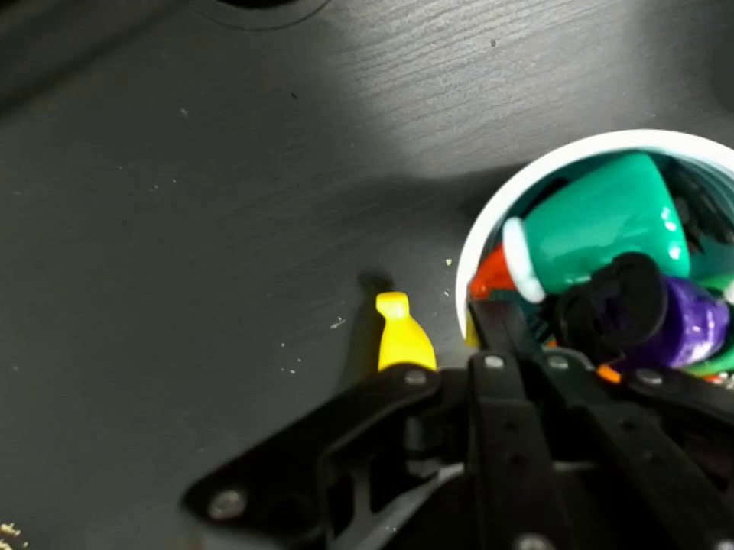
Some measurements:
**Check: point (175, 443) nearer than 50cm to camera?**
Yes.

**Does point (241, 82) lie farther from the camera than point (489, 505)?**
Yes.

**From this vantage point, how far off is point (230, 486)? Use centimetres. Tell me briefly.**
The camera is separated from point (230, 486) by 9.0cm.

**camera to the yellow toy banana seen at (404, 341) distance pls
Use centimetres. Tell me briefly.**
The range from the camera to the yellow toy banana seen at (404, 341) is 26.9cm.

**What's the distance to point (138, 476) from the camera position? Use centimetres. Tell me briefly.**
Point (138, 476) is at a depth of 29.2cm.

